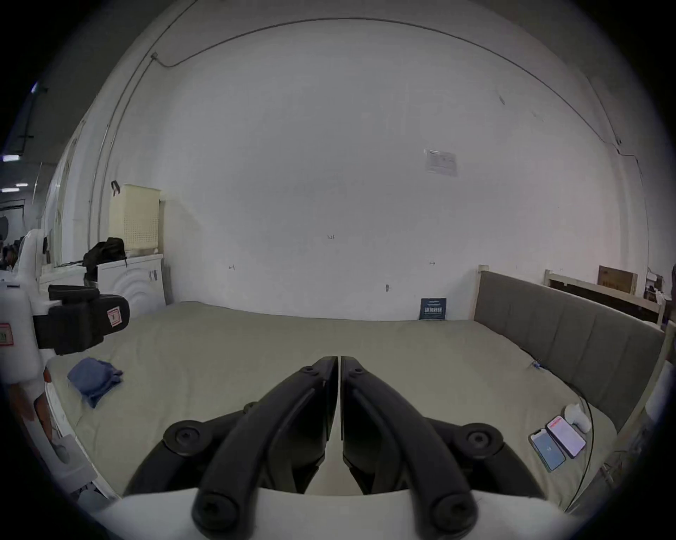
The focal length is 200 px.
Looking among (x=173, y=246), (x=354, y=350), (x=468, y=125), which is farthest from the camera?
(x=173, y=246)

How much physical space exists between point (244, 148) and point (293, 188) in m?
0.470

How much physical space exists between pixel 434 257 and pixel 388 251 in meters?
0.282

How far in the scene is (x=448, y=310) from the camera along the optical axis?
112.2 centimetres

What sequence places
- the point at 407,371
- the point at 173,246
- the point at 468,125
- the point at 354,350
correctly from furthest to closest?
the point at 173,246, the point at 468,125, the point at 354,350, the point at 407,371

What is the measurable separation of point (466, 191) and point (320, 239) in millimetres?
961

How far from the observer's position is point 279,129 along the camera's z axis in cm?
101.7

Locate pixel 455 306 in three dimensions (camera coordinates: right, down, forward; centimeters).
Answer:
(74.3, 22.8, 111.7)

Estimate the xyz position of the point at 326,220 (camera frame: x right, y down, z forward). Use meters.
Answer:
(-0.063, -0.278, 1.090)

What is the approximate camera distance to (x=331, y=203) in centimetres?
107.6

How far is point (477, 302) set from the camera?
1007mm

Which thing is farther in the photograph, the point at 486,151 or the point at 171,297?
the point at 171,297

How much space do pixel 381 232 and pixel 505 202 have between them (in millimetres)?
950

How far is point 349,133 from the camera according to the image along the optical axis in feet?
3.313

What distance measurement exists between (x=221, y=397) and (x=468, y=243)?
140.4 centimetres

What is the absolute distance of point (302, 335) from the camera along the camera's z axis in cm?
87.0

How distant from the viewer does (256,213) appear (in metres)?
1.099

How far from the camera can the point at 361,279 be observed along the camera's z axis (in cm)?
112.4

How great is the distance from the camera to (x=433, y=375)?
0.556 m

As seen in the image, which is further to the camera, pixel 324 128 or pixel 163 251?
pixel 163 251

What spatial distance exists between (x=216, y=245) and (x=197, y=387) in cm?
94.6

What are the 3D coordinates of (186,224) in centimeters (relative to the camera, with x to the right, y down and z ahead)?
(-107.4, -32.6, 112.9)

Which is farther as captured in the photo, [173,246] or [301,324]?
[173,246]
